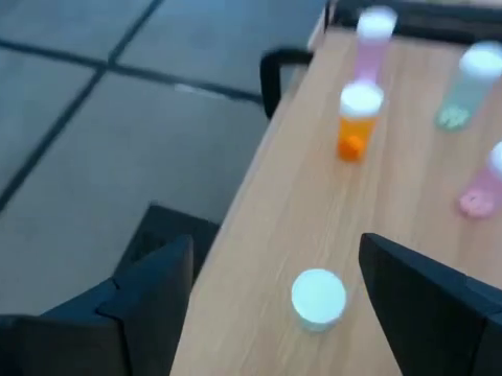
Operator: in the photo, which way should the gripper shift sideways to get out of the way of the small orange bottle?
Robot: Left
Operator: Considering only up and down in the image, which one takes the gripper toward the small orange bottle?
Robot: Up
